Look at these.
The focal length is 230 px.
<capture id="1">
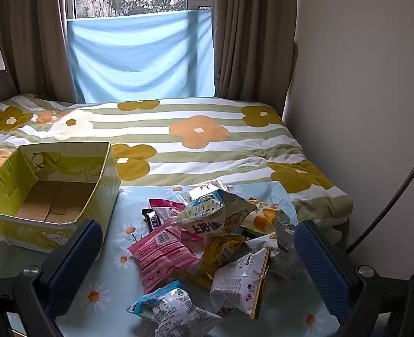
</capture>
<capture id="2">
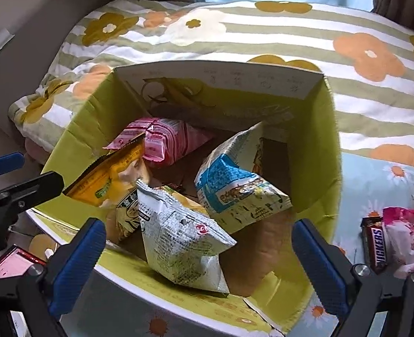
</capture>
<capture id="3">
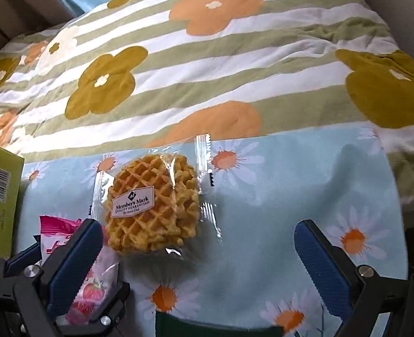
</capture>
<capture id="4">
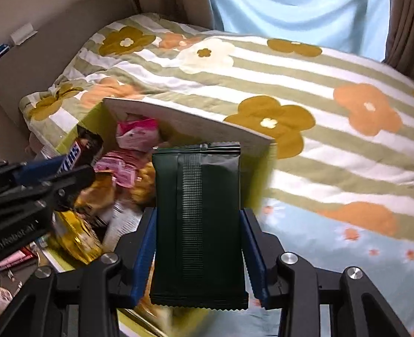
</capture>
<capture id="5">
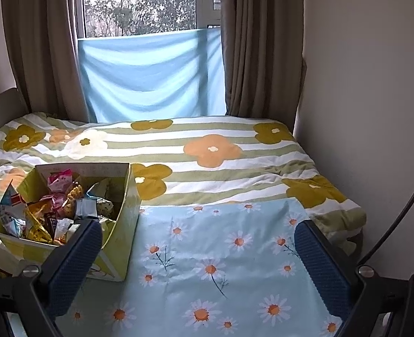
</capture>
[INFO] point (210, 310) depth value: 36.3 cm
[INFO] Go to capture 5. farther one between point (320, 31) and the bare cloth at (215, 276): Point (320, 31)
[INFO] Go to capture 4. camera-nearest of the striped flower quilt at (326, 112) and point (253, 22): The striped flower quilt at (326, 112)
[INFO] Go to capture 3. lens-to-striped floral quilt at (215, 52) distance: 49.8 cm
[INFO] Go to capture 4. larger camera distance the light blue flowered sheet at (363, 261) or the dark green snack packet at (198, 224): The light blue flowered sheet
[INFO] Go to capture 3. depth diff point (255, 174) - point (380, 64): -13.6 cm
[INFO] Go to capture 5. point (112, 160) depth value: 108.7 cm
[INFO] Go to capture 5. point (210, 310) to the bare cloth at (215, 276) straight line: 7.7 cm
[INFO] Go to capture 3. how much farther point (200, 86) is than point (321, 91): 14.2 cm
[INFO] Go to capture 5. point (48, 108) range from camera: 144.5 cm
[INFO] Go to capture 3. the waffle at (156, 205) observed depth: 16.2 cm
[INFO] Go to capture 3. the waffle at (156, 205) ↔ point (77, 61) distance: 78.9 cm
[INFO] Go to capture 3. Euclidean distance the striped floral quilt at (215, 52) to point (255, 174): 42.2 cm
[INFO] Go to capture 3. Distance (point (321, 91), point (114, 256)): 36.9 cm
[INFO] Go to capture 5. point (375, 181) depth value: 74.0 cm
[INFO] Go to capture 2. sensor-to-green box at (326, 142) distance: 18.6 cm
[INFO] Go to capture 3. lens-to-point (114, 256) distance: 17.8 cm
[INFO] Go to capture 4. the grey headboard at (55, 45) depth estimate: 90.3 cm
